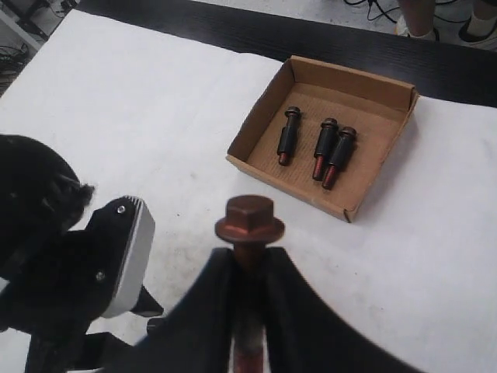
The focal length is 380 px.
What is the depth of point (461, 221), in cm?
36.1
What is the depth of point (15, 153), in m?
0.20
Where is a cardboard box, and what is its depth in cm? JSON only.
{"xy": [265, 127], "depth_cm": 47.4}
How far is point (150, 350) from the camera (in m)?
0.07
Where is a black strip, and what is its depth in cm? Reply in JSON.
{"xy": [233, 35], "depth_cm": 57.5}
